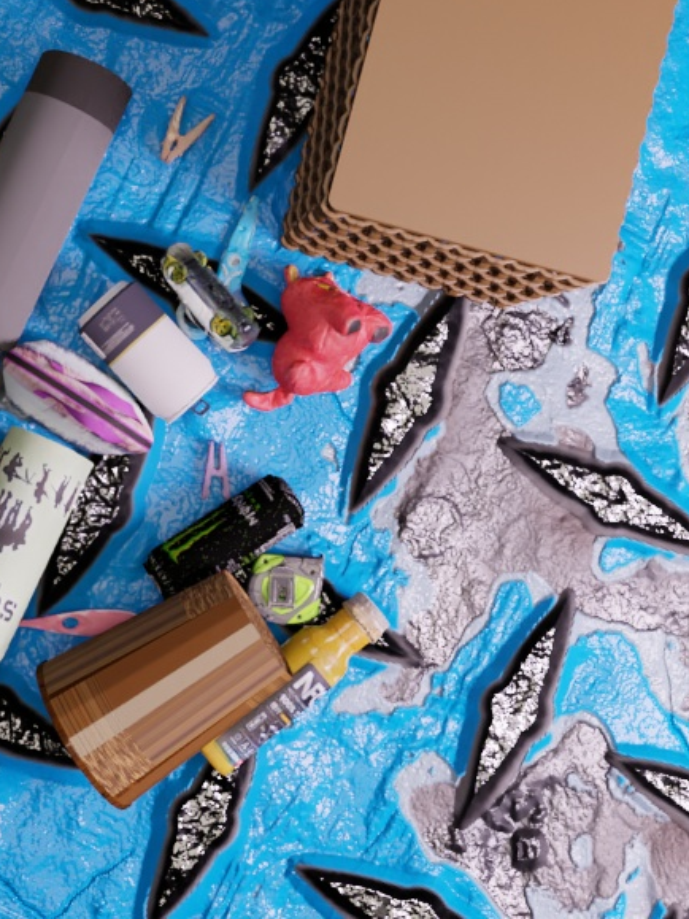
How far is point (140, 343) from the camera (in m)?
1.176
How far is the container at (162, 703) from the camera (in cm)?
115.2
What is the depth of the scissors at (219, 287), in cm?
124.3
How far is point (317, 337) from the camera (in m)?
1.182
